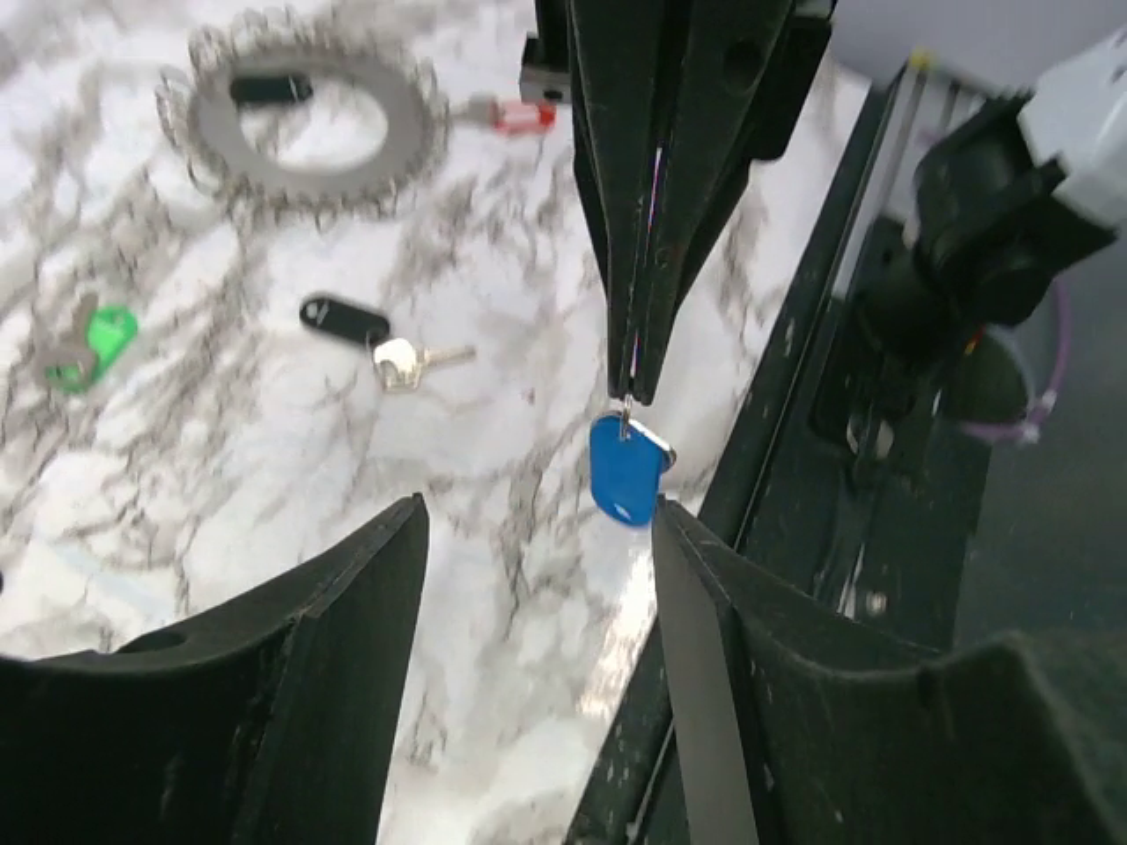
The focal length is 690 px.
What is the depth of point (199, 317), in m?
0.346
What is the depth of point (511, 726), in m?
0.300
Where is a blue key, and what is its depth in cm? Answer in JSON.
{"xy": [631, 458], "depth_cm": 19.1}
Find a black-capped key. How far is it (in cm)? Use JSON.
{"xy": [346, 321], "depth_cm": 35.9}
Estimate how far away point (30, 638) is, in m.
0.272
